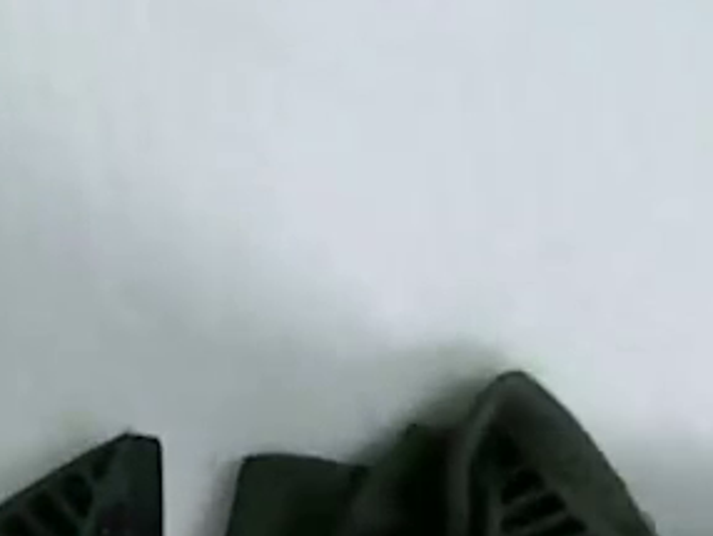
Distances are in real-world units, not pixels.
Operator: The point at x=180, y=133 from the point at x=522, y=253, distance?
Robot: 37 mm.
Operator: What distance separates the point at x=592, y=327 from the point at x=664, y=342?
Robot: 8 mm.
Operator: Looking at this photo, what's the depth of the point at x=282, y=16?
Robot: 109 mm.
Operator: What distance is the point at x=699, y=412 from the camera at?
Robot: 125 mm.
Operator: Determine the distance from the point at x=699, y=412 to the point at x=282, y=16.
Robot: 61 mm.
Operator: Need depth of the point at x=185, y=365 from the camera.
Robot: 119 mm.
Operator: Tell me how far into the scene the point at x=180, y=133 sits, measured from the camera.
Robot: 111 mm.
